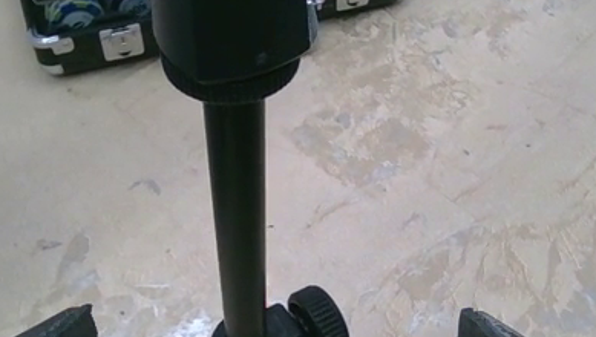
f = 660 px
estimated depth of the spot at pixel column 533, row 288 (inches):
15
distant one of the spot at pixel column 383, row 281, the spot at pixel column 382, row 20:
spot at pixel column 382, row 20
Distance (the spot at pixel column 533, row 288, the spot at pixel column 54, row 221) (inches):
11
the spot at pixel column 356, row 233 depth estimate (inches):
16
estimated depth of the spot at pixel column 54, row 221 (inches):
16
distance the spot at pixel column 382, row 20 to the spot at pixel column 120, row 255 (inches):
12
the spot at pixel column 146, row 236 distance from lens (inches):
15
